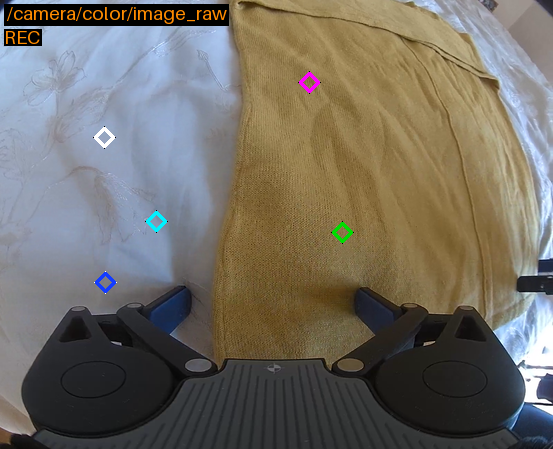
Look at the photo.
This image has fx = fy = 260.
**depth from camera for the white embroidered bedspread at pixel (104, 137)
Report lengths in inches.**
About 5.1 inches.

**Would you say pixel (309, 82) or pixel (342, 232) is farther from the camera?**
Pixel (309, 82).

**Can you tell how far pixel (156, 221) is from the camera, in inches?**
About 4.9 inches.

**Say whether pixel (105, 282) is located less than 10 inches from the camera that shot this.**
Yes.

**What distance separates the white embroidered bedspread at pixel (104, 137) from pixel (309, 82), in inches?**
About 6.0 inches.

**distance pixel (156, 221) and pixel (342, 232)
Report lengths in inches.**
About 4.1 inches.

